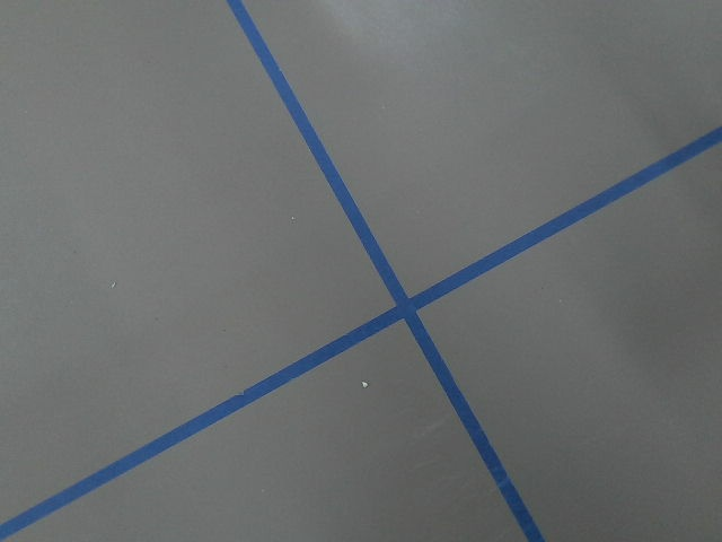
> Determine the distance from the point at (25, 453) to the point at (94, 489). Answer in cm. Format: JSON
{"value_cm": 5.8}
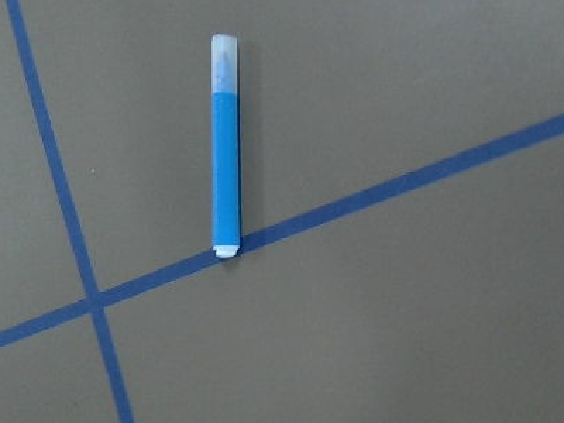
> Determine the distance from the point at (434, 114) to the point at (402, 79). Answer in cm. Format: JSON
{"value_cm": 2.8}
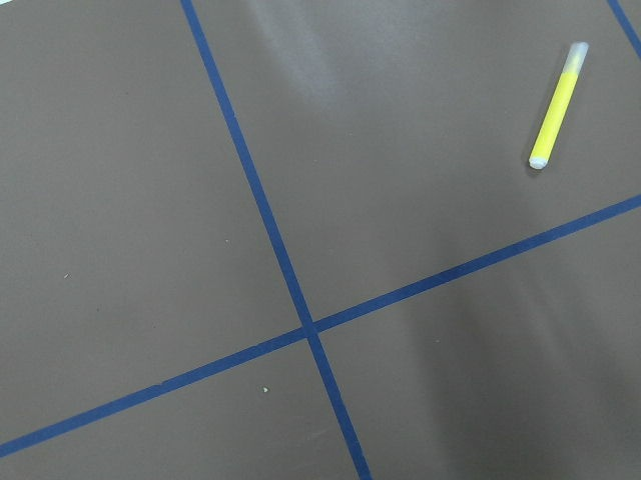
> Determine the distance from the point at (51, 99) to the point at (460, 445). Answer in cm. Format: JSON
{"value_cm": 48.3}
